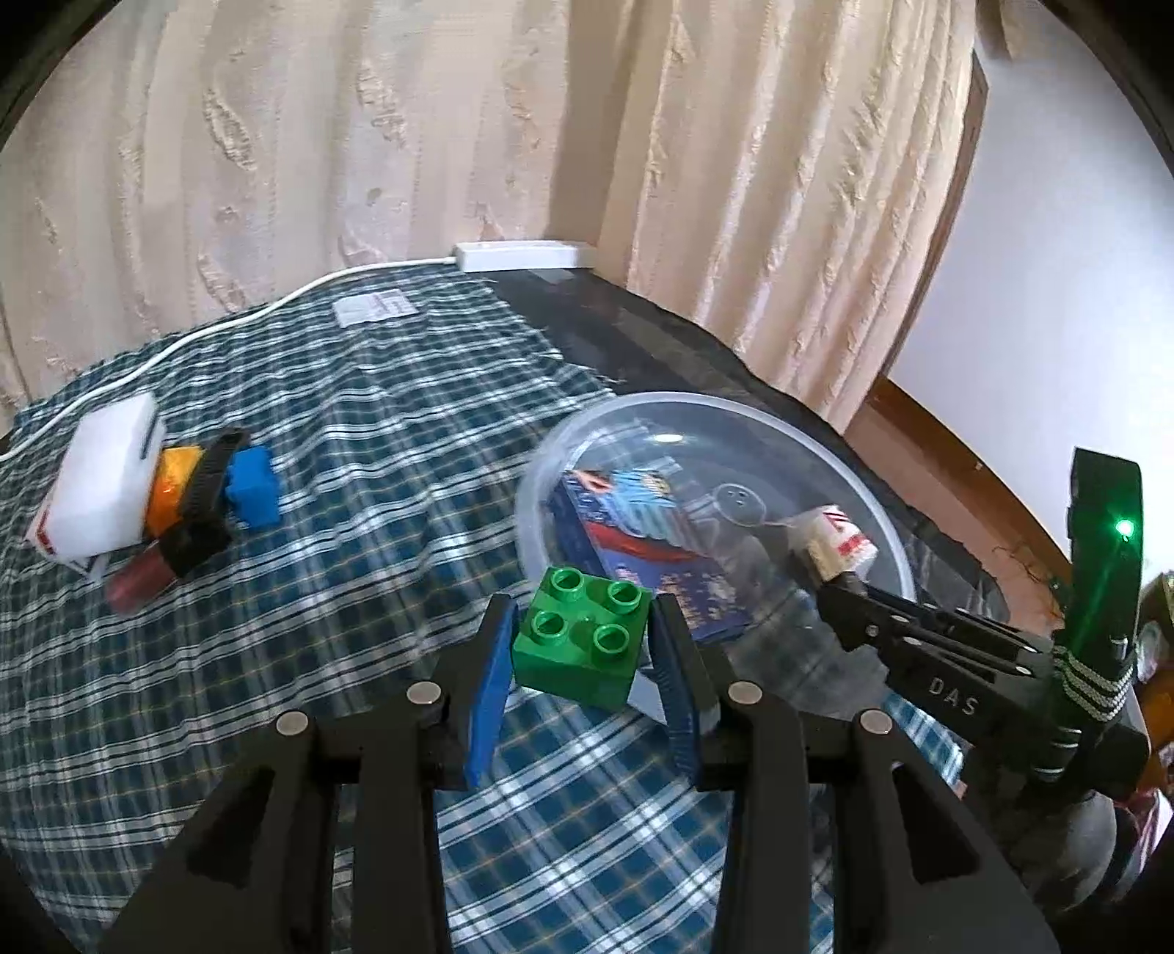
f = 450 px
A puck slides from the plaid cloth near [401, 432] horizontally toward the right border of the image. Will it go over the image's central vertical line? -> Yes.
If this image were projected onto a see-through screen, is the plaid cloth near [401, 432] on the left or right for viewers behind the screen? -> Right.
